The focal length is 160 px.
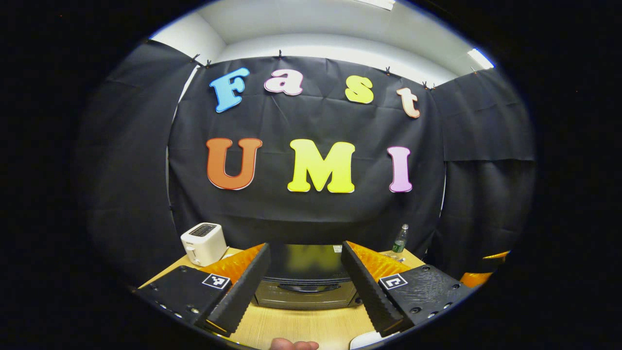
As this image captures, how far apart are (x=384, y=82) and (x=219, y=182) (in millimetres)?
1243

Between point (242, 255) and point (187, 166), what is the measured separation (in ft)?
2.64

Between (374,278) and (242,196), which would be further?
(242,196)

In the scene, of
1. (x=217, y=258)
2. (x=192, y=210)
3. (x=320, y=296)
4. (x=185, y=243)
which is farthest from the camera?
(x=192, y=210)

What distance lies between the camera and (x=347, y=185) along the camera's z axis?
758 mm

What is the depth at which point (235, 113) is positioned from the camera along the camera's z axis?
695 mm

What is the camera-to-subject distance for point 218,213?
68.4 centimetres

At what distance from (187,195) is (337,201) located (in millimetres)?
799

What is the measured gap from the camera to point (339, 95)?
0.75m

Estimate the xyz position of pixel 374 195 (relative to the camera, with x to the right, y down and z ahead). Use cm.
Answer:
(33.6, 9.2, 74.6)

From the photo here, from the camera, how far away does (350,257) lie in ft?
0.38

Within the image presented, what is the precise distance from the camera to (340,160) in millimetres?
758

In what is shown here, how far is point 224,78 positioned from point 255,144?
592mm

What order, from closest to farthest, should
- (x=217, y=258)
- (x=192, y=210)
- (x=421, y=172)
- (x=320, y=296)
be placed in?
(x=320, y=296), (x=217, y=258), (x=192, y=210), (x=421, y=172)

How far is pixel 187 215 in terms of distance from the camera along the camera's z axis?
66.1 centimetres

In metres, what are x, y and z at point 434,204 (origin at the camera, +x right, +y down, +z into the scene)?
(0.798, 0.186, 0.746)

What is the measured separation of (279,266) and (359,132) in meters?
0.77

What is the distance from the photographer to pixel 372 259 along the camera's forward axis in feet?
0.33

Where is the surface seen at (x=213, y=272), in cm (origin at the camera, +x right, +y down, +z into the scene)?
(-6.5, 7.2, 7.2)

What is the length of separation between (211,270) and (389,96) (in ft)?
3.73

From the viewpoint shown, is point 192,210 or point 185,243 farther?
point 192,210

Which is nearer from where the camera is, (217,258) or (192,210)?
(217,258)

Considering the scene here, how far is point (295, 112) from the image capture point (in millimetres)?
737
